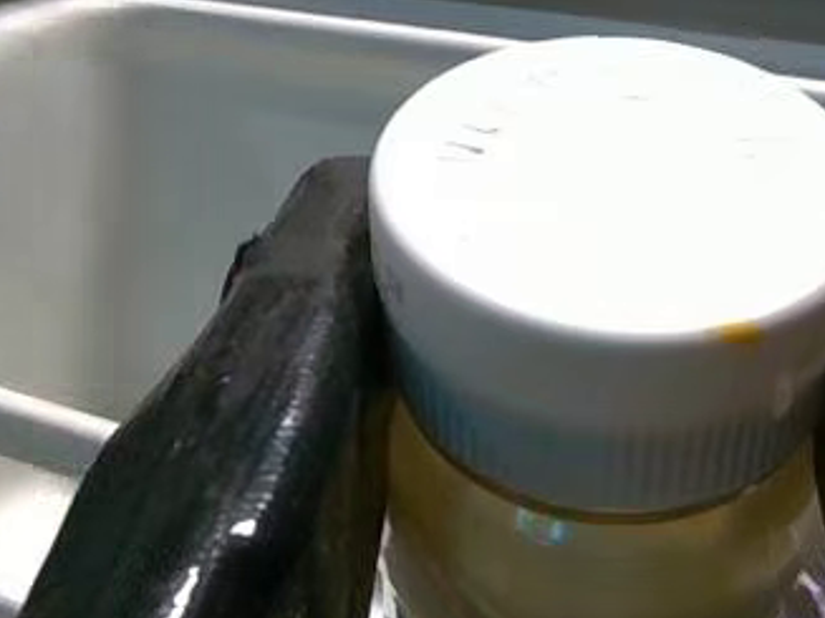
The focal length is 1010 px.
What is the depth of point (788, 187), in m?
0.07
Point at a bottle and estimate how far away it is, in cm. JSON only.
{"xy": [604, 407], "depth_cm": 6.3}
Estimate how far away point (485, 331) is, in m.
0.06
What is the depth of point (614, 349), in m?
0.06
